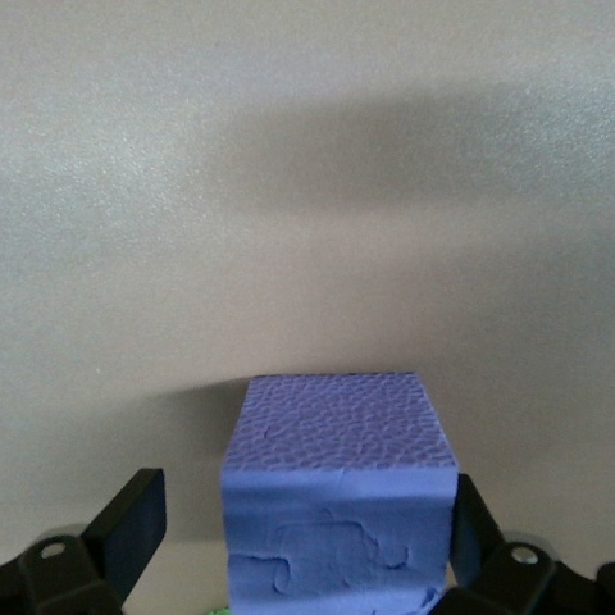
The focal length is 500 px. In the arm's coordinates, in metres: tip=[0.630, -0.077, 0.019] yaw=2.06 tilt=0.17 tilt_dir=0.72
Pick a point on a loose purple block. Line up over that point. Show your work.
Loose purple block: at (338, 506)
Spot straight below the gripper: (304, 500)
Error right in the picture ~ 0.010 m
Error up in the picture ~ 0.022 m
Picture right, in the arm's axes = (cos(yaw), sin(yaw)) = (cos(2.06), sin(2.06)) = (-0.470, 0.883)
Picture up, in the arm's axes = (-sin(yaw), cos(yaw)) = (-0.883, -0.470)
Move = error right * picture right + error up * picture up = 0.010 * (-0.470, 0.883) + 0.022 * (-0.883, -0.470) = (-0.024, -0.002) m
New position = tip + move = (0.630, -0.077) + (-0.024, -0.002) = (0.606, -0.079) m
Distance to move = sqrt((-0.024)**2 + (-0.002)**2) = 0.024 m
Lined up before the move (within 0.02 m)? 0.024 >= 0.02, so no
